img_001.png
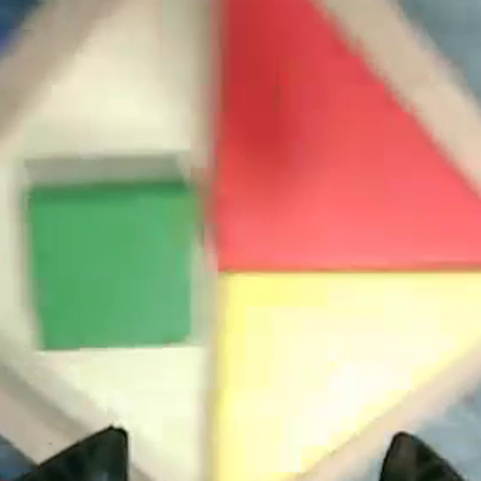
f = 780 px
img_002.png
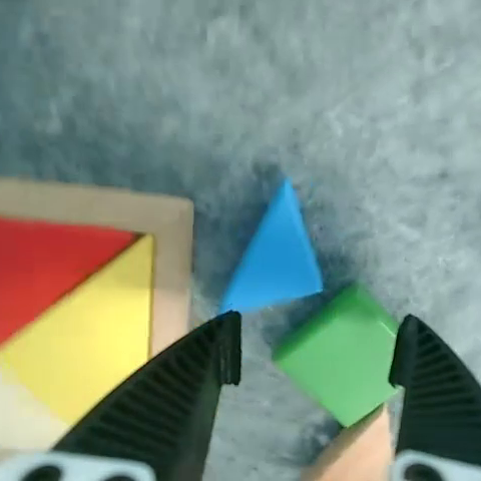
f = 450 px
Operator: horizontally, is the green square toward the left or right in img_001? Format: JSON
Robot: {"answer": "left"}
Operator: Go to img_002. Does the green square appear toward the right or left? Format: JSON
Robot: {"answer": "right"}
